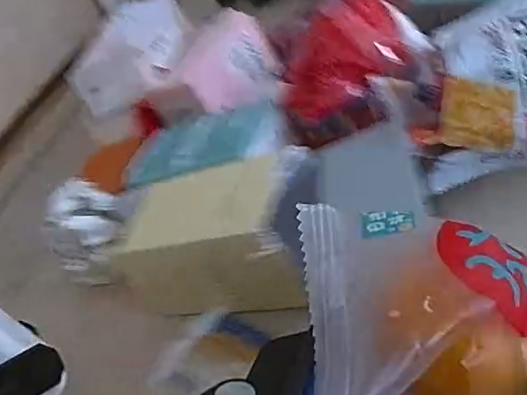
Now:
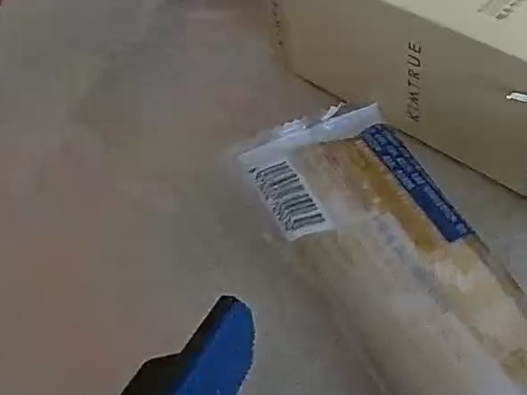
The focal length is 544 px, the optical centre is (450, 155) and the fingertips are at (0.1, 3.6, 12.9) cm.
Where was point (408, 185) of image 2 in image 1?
[239, 339]
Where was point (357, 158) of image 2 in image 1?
[209, 341]
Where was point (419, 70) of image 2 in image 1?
[215, 271]
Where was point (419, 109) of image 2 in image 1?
[233, 293]
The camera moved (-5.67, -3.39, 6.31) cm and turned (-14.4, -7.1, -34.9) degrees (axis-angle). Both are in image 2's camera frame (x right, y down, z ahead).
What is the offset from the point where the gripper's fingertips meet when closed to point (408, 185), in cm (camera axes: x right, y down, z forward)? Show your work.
Match in image 1: (239, 339)
Lens distortion: too large to triangulate
Depth by eye ~ 13.1 cm
Right of the camera = (x - centre x) * depth / focal length = (408 - 450) * 13.1 / 544 = -1.0 cm
Down from the camera = (y - centre y) * depth / focal length = (185 - 155) * 13.1 / 544 = 0.7 cm
From the fingertips = (right, down, depth) - fingertips = (-1.0, 0.7, 13.1) - (0.1, 3.6, 12.9) = (-1.1, -2.9, 0.2) cm
Between the fingers? no
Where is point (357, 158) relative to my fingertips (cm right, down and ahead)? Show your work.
Match in image 1: (209, 341)
Lens distortion: significant, but it mostly cancels in the depth
With the camera's turn undone = (209, 341) rotated by (14.4, 7.1, 34.9) degrees = (267, 62)
Shift in y = 62 - 158 = -96 px
Pixels from centre = 62 - 155 = -93 px
Depth = (focal length * move down - pixels from centre * move ahead) / shift = (544 * (-3.39) - (-93) * 6.31) / (-96) = (-1844.16 - (-586.83)) / (-96) = -1257.33 / (-96) = 13.1 cm
Right of the camera = (x - centre x) * depth / focal length = (357 - 450) * 13.1 / 544 = -2.2 cm
Down from the camera = (y - centre y) * depth / focal length = (158 - 155) * 13.1 / 544 = 0.1 cm
From the fingertips = (right, down, depth) - fingertips = (-2.2, 0.1, 13.1) - (0.1, 3.6, 12.9) = (-2.3, -3.5, 0.2) cm
Between the fingers? no
